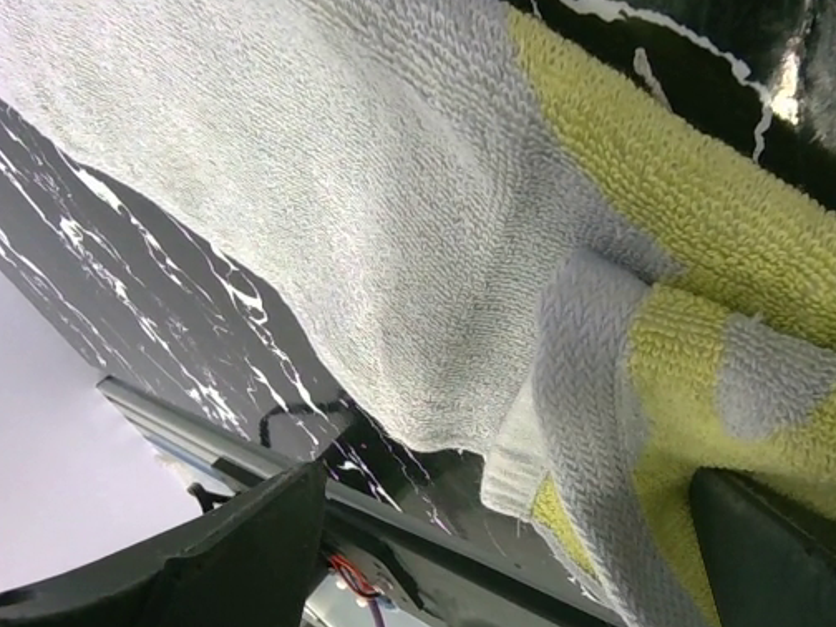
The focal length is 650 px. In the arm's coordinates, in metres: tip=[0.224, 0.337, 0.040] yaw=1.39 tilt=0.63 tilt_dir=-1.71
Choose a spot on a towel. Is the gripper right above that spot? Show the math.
Towel: pixel (549, 282)
Going straight down, the gripper lands at: (575, 391)
Error right in the image ≈ -0.001 m
Error up in the image ≈ 0.046 m
Image right, in the arm's axes = (cos(yaw), sin(yaw)) = (cos(1.39), sin(1.39)) = (0.180, 0.984)
Image up, in the arm's axes = (-sin(yaw), cos(yaw)) = (-0.984, 0.180)
Move = error right * image right + error up * image up = -0.001 * (0.180, 0.984) + 0.046 * (-0.984, 0.180) = (-0.045, 0.007) m
New position = tip + move = (0.224, 0.337) + (-0.045, 0.007) = (0.179, 0.344) m
Distance to move = sqrt((-0.045)^2 + 0.007^2) = 0.046 m
Lined up (within 0.02 m)? 0.046 >= 0.02, so no
